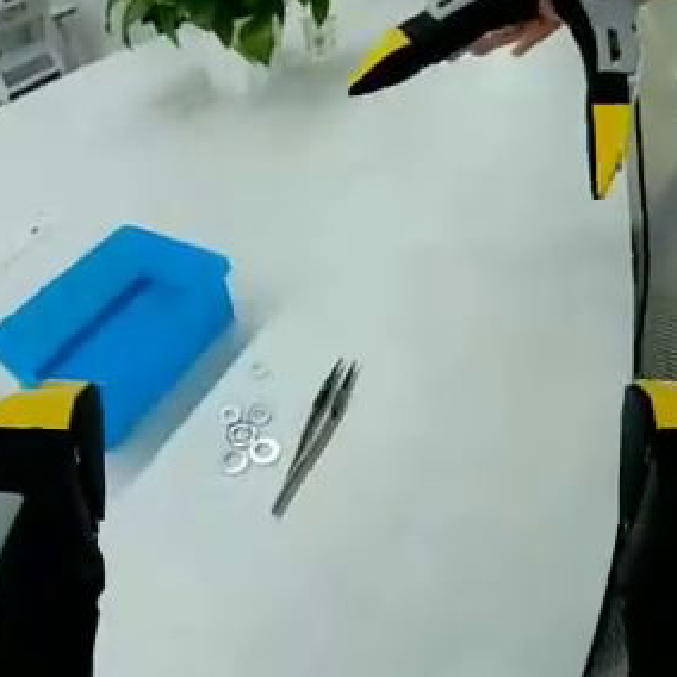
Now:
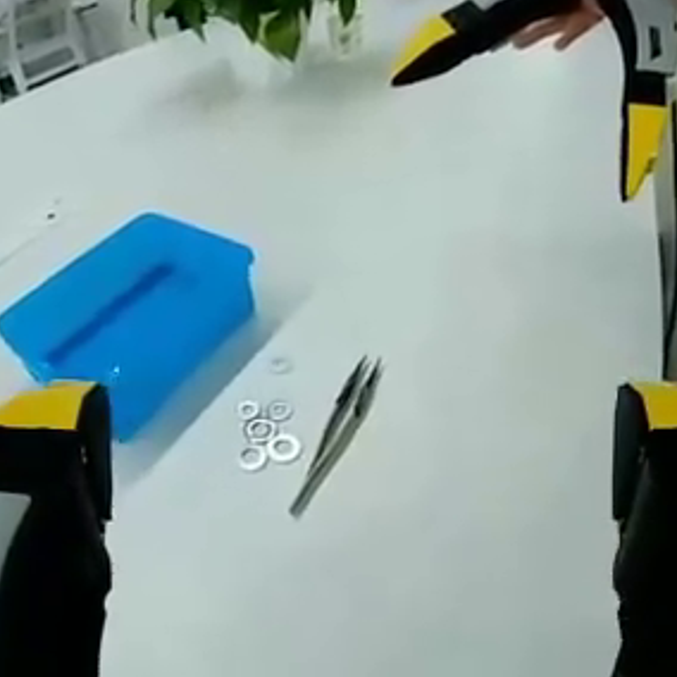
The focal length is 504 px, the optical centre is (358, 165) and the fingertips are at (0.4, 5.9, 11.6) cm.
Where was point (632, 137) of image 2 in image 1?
[599, 135]
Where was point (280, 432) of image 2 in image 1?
[260, 436]
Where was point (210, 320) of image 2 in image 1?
[190, 329]
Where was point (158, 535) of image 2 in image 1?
[148, 538]
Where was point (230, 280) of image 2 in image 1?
[208, 289]
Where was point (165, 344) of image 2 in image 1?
[148, 354]
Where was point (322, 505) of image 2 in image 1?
[303, 506]
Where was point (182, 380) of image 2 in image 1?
[165, 389]
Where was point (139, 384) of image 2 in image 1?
[124, 395]
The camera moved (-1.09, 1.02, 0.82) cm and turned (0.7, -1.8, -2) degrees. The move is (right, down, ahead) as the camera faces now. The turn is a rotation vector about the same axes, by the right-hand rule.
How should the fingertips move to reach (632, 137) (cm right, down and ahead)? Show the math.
Same point in image 1: (599, 135)
Lens distortion: too large to triangulate
Estimated depth ≈ 23.8 cm
Right of the camera ≈ 14.5 cm
Down from the camera ≈ -1.5 cm
Offset = (right, down, depth) − fingertips = (14.5, -1.5, 23.8) − (0.4, 5.9, 11.6) = (14.1, -7.4, 12.2) cm
Between the fingers? no
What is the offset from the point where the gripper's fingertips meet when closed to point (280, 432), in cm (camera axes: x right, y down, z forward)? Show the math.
Same point in image 1: (260, 436)
Lens distortion: too large to triangulate
Estimated depth ≈ 26.4 cm
Right of the camera ≈ -4.6 cm
Down from the camera ≈ 15.7 cm
Offset = (right, down, depth) − fingertips = (-4.6, 15.7, 26.4) − (0.4, 5.9, 11.6) = (-5.0, 9.8, 14.8) cm
Between the fingers? no
